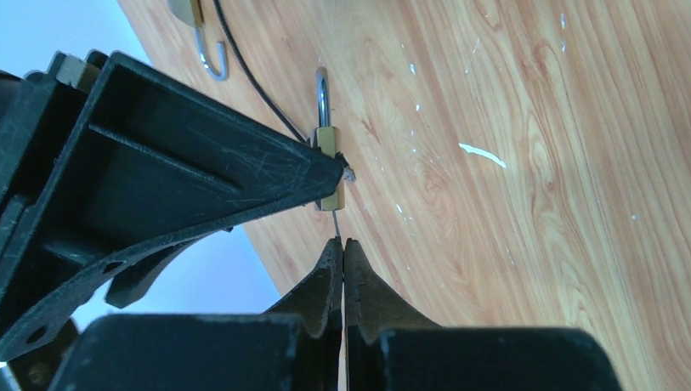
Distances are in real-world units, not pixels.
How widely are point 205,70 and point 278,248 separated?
303mm

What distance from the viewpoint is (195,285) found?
70.6 cm

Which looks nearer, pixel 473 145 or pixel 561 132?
pixel 561 132

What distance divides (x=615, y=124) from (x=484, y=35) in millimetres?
79

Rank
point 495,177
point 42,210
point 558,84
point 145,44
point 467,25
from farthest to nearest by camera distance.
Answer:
point 145,44, point 495,177, point 467,25, point 558,84, point 42,210

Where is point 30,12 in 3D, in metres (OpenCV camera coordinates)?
(-0.510, -0.296, 0.597)

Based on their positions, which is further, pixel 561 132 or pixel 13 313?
pixel 561 132

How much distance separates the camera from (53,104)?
0.377 ft

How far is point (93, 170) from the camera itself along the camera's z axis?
0.118 metres

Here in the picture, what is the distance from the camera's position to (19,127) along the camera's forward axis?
0.367 feet

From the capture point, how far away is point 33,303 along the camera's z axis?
11.7cm

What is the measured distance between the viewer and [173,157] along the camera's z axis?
0.119 meters

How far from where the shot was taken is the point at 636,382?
228mm

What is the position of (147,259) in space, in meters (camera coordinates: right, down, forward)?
(-0.090, 0.029, 0.166)

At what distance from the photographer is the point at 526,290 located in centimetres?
25.9

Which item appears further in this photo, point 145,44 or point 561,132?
point 145,44

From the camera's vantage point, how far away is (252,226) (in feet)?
2.255

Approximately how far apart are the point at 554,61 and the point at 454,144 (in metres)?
0.081

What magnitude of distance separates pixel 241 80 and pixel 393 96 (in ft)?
0.777

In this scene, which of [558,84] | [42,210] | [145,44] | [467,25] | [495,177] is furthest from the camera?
[145,44]

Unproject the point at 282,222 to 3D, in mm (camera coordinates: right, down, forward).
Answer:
(-95, 41, 557)

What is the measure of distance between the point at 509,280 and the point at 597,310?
57mm

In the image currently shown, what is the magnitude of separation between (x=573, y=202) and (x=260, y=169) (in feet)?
0.572
